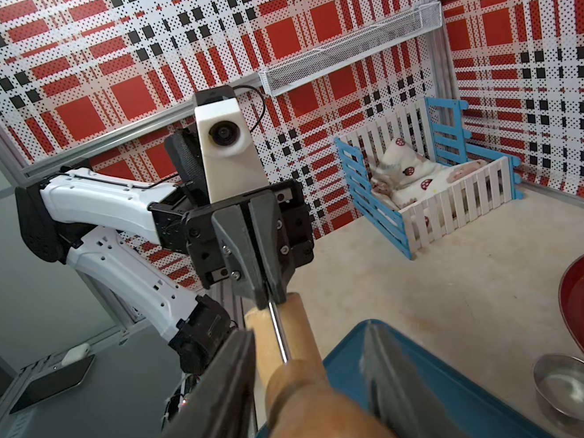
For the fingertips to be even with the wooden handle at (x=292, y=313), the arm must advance 3 inches.
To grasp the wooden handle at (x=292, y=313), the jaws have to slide left.
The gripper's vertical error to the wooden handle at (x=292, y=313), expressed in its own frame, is 3 inches down.
